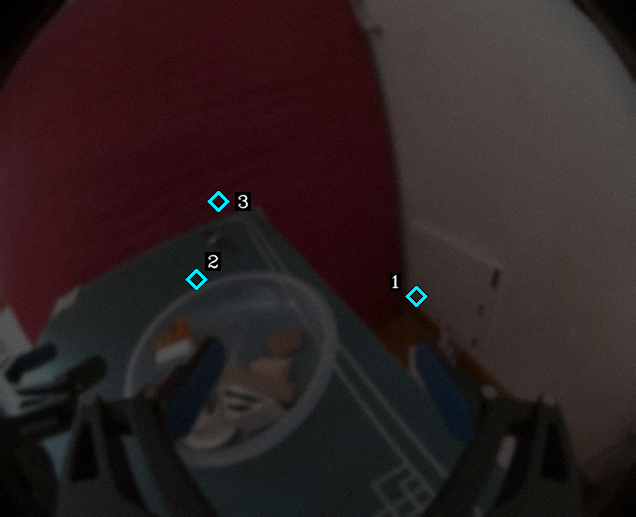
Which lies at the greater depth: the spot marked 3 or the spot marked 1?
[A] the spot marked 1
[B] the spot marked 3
[A] the spot marked 1

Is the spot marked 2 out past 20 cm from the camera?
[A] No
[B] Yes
[B] Yes

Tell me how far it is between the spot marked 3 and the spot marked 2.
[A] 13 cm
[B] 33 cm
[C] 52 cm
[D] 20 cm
[B] 33 cm

